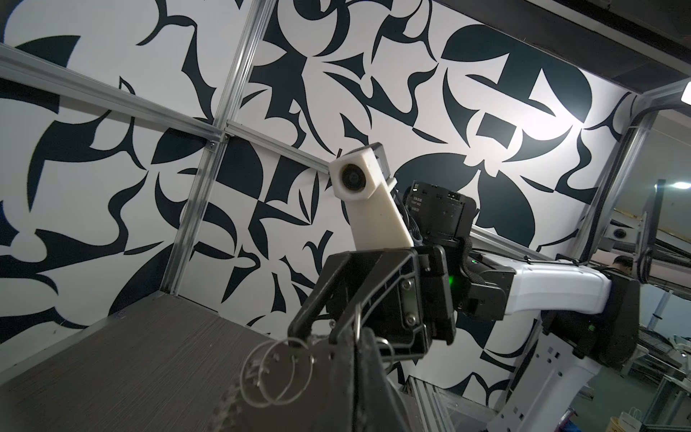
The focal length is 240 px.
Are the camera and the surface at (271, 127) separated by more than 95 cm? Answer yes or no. no
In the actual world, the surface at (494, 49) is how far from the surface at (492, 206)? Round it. Around 39 cm, point to point.
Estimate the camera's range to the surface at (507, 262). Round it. It's roughly 29 cm from the lens.
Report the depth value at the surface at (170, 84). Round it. 47 cm from the camera.
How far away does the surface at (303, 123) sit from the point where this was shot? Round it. Around 66 cm.
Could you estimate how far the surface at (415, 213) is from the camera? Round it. Approximately 25 cm.
